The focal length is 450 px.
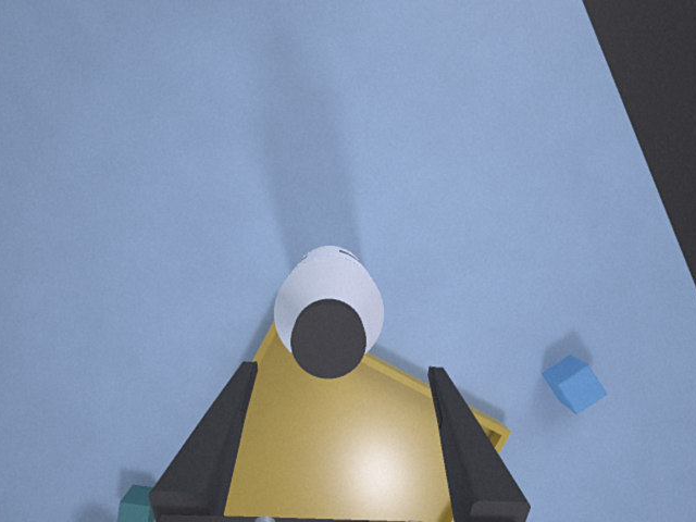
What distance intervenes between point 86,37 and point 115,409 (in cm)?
28.3

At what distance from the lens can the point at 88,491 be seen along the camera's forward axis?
357 mm

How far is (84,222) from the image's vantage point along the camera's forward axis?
0.337 meters

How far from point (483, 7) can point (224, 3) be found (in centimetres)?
19.2

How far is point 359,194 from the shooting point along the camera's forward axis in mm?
343

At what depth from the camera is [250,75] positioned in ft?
1.090

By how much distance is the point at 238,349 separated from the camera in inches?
13.81

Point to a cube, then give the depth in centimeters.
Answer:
(574, 384), 33.4 centimeters

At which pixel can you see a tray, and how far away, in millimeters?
(342, 444), 358 millimeters

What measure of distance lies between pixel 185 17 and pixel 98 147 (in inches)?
4.55

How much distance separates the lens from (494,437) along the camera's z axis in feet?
1.172

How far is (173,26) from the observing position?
1.073 feet

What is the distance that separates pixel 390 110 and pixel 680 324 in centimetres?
28.9

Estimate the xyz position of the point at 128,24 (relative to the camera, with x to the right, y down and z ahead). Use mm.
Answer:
(-160, -174, 326)

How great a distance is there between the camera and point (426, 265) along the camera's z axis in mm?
350

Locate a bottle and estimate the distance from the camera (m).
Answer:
(328, 322), 0.174 m

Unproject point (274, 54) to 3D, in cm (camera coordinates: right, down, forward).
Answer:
(-5.4, -15.3, 33.2)
